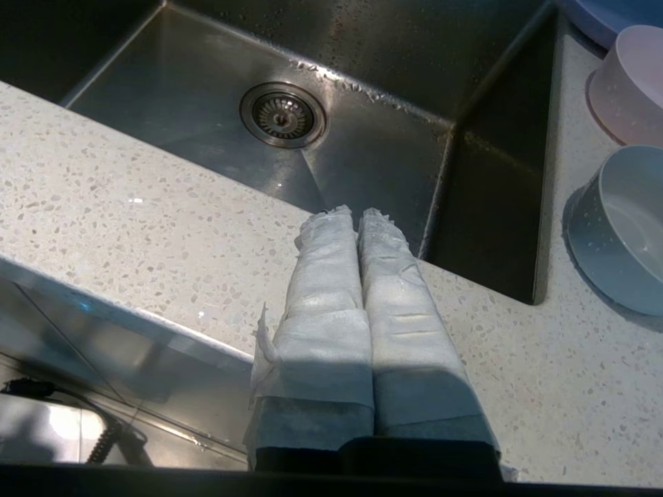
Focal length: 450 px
What's the distance to the point at [221, 240] from the camera position?
Answer: 25.3 centimeters
What's the distance to the point at [483, 377] from the camera position?
Answer: 25.4 centimeters
What's the distance to the point at [565, 379] from the camera position?
Answer: 26.7 centimeters
What's the distance to the point at [568, 132] from the camera position?
Answer: 39.2 centimeters
